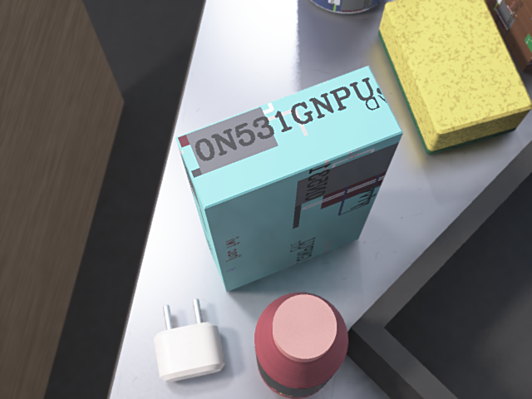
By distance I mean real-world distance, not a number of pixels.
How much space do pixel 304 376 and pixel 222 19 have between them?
291 millimetres

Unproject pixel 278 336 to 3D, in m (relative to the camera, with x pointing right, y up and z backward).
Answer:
(0.006, -0.064, -0.337)

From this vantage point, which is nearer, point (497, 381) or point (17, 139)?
point (497, 381)

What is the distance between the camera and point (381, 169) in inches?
14.16

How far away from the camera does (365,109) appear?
1.067 ft

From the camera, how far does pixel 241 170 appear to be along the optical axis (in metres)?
0.32

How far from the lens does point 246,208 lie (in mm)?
332

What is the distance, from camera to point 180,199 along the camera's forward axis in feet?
1.62

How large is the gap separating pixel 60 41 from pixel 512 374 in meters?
0.84

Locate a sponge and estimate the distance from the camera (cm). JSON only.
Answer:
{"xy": [453, 71], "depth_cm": 48.2}

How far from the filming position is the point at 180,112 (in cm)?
51.6

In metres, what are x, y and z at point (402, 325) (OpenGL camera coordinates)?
(0.087, -0.080, -0.462)

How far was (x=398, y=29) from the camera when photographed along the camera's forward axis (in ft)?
1.62

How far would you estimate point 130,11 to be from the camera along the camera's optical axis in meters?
1.53

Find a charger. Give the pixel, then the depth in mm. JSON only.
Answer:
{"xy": [188, 348], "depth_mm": 438}

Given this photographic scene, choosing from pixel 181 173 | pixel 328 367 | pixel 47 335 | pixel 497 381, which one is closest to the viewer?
pixel 328 367

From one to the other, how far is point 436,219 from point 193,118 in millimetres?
183

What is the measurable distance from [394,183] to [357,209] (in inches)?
3.71

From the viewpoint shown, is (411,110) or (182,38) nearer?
(411,110)
